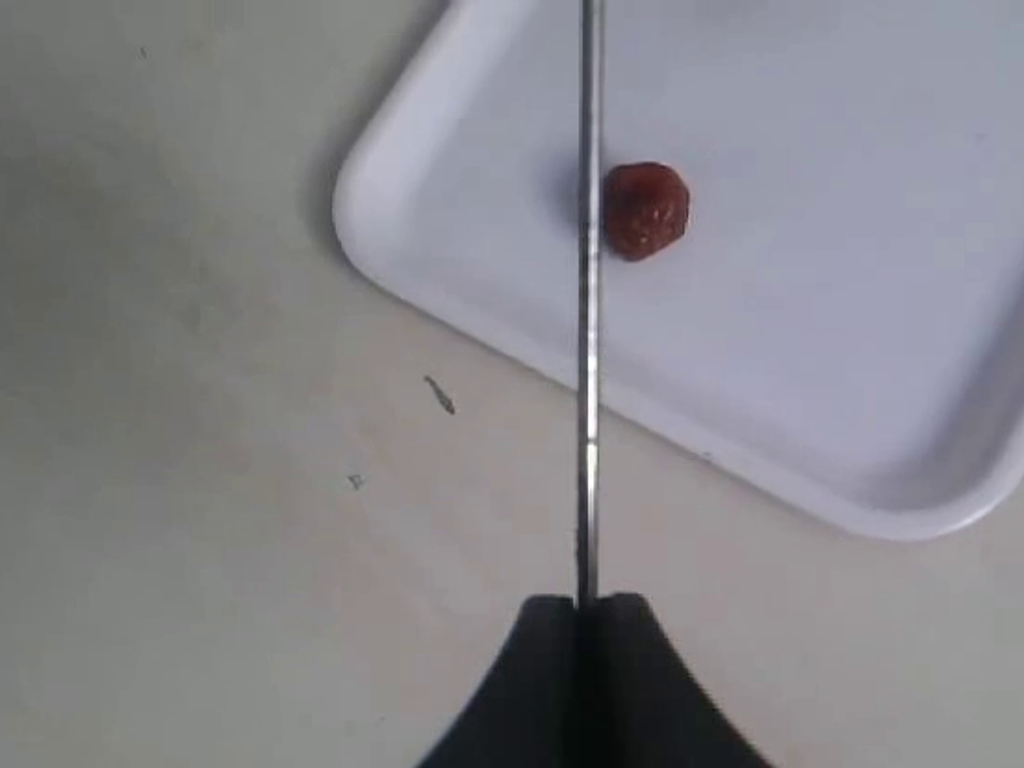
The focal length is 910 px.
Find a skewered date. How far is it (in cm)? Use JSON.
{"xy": [646, 195], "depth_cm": 23.2}
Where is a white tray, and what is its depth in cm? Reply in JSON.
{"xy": [932, 180], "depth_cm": 23.6}
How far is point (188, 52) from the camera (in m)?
0.296
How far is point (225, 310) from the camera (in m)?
0.266
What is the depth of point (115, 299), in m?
0.274
